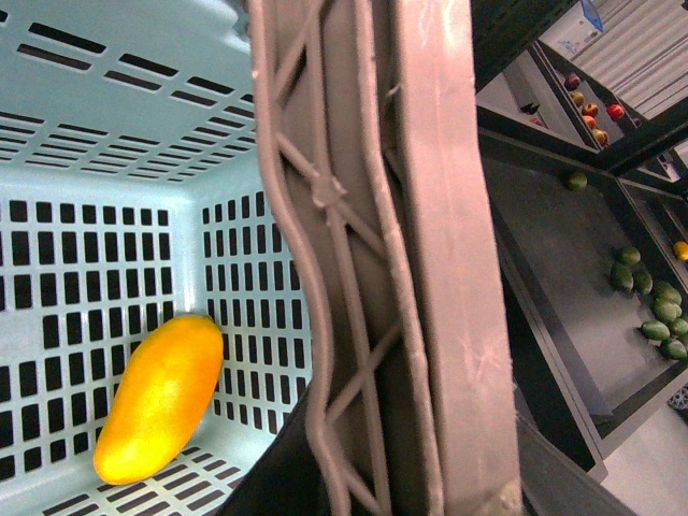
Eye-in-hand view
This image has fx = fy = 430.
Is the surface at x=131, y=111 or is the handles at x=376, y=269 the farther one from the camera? That would be the surface at x=131, y=111.
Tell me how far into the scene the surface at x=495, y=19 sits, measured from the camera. 0.734 m.
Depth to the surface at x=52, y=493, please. I'd say 0.263 m.
